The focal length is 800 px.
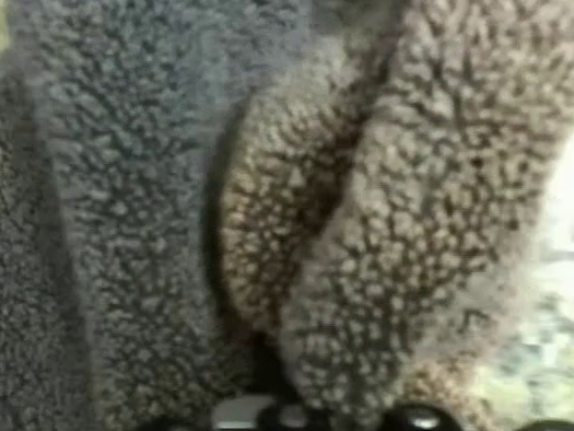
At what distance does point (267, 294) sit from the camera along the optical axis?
146 mm

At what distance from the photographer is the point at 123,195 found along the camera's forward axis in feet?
0.513

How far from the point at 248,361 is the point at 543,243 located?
0.103 meters

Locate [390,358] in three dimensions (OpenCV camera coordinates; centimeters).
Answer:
(1.6, 2.3, 12.9)

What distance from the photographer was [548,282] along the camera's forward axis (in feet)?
0.731

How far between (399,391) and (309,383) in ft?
0.048

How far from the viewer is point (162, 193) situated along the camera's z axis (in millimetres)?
156

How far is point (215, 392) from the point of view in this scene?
0.508 feet

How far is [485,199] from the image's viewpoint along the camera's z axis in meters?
0.129

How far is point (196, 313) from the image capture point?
0.509 feet

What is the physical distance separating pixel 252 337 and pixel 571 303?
10.6cm

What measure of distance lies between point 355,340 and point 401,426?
1.5 cm

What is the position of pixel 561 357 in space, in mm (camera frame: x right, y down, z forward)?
(72, 38, 223)

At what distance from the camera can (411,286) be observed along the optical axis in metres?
0.128

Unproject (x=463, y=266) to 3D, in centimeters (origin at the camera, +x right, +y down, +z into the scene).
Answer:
(2.7, 0.8, 12.8)

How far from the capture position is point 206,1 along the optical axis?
15.9 centimetres
